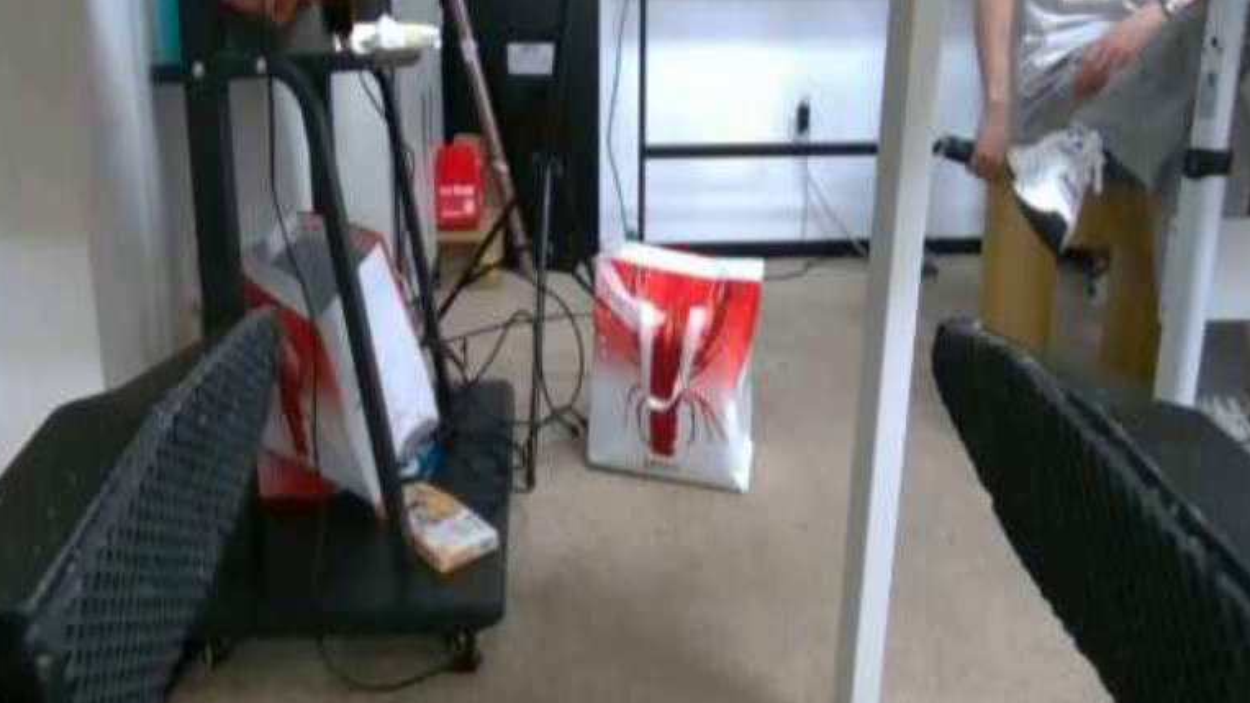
0.2 meters of clearance, enough for the red-and-white bag @ (675,367)? (Y/N)
N.
depth from camera for the red-and-white bag @ (675,367)
It's about 1.40 meters away.
